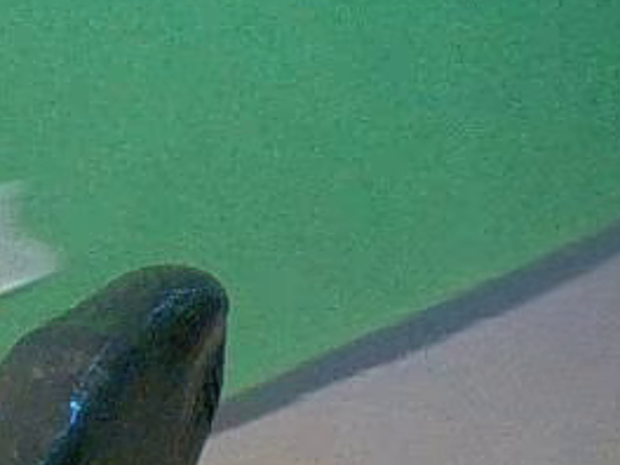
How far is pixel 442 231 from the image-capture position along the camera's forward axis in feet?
1.684

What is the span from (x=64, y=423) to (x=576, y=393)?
1.885 ft

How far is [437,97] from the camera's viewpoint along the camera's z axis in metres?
0.485

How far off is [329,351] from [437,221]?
0.294ft

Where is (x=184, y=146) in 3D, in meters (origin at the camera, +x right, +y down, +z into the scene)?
(-0.054, -0.037, 0.434)

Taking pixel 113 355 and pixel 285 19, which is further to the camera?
pixel 285 19

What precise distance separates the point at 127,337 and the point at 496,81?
1.446ft

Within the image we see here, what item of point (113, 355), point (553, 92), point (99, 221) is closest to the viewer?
point (113, 355)

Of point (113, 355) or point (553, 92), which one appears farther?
point (553, 92)

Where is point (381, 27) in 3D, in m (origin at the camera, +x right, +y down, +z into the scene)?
(0.036, -0.098, 0.459)

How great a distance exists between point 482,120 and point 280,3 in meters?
0.133

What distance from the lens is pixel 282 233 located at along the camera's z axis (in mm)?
469

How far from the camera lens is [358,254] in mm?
493

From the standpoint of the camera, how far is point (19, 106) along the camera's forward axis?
40.1cm

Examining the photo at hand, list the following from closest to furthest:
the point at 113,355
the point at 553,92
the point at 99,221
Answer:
the point at 113,355 < the point at 99,221 < the point at 553,92

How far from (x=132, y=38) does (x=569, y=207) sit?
10.85 inches

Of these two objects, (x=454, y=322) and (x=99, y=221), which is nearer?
(x=99, y=221)

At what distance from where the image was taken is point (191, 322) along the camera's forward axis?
9.4cm

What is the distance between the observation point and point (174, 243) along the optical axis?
44.5 centimetres

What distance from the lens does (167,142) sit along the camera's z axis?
1.411 feet

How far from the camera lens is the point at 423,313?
1.737 feet

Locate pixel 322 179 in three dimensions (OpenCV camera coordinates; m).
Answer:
(0.008, -0.025, 0.470)

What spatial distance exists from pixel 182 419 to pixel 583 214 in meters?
0.500
